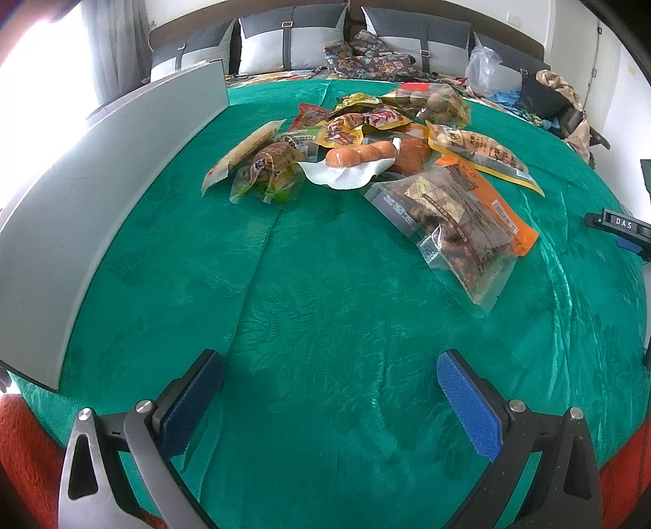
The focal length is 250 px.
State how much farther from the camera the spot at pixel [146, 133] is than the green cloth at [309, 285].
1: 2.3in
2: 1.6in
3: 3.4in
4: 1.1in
2
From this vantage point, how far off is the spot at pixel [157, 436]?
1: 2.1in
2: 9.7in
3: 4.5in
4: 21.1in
1
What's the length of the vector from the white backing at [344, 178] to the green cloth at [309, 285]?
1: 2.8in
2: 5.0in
1
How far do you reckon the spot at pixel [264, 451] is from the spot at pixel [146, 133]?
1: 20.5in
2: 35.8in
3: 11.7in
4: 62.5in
3
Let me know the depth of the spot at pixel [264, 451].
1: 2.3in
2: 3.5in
2
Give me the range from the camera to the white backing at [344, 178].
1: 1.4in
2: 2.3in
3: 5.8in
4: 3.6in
3
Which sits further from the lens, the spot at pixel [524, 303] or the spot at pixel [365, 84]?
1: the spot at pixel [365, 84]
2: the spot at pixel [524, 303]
1
